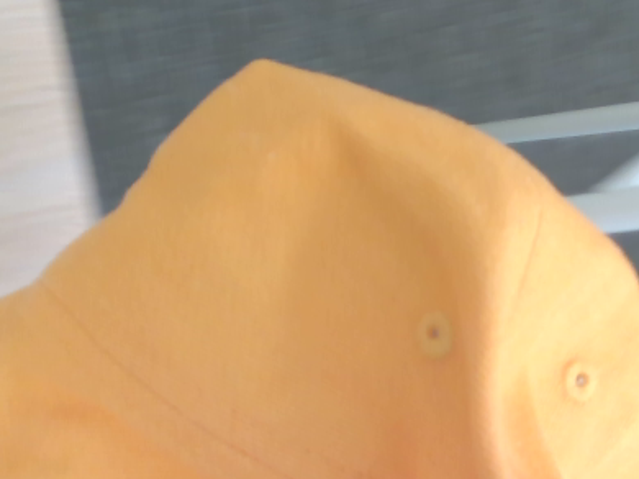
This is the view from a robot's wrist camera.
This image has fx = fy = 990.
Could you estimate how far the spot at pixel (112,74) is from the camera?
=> Its depth is about 116.7 cm.
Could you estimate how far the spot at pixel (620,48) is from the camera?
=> Its depth is about 170.1 cm.
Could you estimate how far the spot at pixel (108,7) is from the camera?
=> Its depth is about 115.5 cm.
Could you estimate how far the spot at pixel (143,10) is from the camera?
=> Its depth is about 118.1 cm.
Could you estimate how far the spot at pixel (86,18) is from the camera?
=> Its depth is about 114.1 cm.
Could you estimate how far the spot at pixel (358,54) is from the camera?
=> Its depth is about 136.1 cm.
